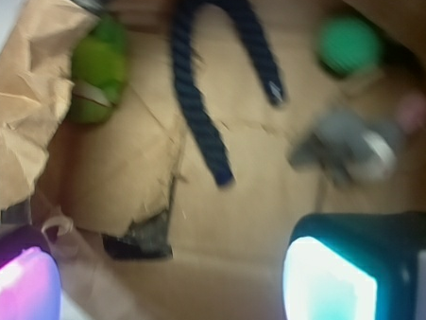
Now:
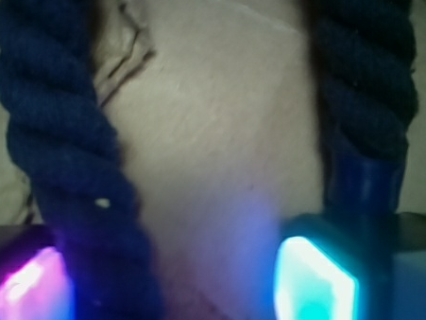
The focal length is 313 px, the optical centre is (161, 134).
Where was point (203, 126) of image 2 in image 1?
[225, 79]
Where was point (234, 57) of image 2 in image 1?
[227, 58]
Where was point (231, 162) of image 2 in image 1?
[236, 85]
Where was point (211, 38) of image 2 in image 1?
[219, 55]
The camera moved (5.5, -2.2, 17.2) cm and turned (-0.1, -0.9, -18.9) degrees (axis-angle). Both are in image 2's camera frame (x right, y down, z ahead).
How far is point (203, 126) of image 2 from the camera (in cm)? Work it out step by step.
Same point in image 1: (225, 79)
Lens distortion: small
Without the rotation = (225, 79) rotated by (0.1, 0.9, 18.9) degrees = (245, 103)
Shift in x = 245 - 203 = 42 px
Pixels from centre = 245 - 161 = 84 px
Depth = (focal length · move right - pixels from centre · move ahead) / shift = (313 · 5.5 - 84 · 17.2) / 42 = (1721.5 - 1444.8) / 42 = 276.7 / 42 = 6.6 cm
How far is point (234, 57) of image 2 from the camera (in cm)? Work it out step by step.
Same point in image 1: (227, 58)
Lens distortion: small
Without the rotation = (227, 58) rotated by (0.1, 0.9, 18.9) degrees = (253, 84)
Shift in y = 84 - 57 = 27 px
Pixels from centre = 84 - 134 = -50 px
Depth = (focal length · move down - pixels from centre · move ahead) / shift = (313 · (-2.2) - (-50) · 17.2) / 27 = (-688.6 - (-860)) / 27 = 171.4 / 27 = 6.3 cm
